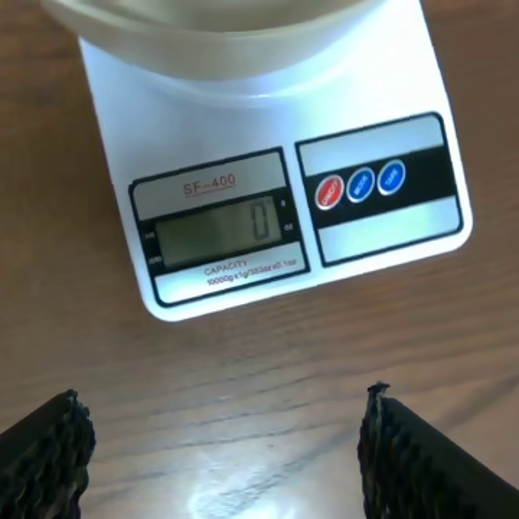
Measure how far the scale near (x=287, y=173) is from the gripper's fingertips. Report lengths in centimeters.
Around 12.9 centimeters to the scale near (x=287, y=173).
